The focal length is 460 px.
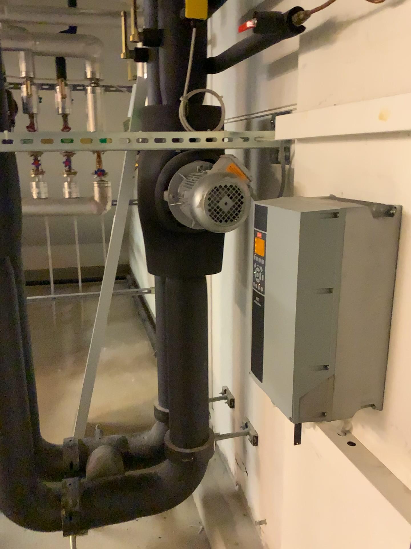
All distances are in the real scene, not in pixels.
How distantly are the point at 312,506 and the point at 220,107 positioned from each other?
1.45 metres

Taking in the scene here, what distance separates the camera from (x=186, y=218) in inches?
46.9

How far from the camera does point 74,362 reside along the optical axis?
3627 millimetres

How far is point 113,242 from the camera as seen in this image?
2312 millimetres

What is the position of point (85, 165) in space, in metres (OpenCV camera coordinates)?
(-1.20, -1.04, 4.61)

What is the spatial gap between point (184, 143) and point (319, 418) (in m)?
0.84

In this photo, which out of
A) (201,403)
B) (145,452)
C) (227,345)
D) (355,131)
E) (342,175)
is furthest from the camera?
(227,345)

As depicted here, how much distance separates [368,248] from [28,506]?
146cm

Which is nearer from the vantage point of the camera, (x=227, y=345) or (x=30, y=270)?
(x=227, y=345)

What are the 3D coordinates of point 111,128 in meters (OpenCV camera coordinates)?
(-0.79, -1.18, 3.85)

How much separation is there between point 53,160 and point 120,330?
1.75 m

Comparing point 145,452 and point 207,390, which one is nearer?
point 145,452

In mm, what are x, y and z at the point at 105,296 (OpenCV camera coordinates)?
(-513, 141, 2348)

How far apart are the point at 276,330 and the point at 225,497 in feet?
4.58

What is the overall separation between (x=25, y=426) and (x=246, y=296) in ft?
2.93

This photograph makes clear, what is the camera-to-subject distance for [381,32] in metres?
0.84

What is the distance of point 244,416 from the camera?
1971 mm

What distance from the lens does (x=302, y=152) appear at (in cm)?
115

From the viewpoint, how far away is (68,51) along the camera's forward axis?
2.66m

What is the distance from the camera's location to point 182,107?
1353 millimetres

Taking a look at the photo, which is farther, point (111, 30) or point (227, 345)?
point (111, 30)

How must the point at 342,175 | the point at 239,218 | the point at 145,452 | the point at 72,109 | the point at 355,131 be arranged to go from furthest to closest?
the point at 72,109 > the point at 145,452 > the point at 239,218 > the point at 342,175 > the point at 355,131

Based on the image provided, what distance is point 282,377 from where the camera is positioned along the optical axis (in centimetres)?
92
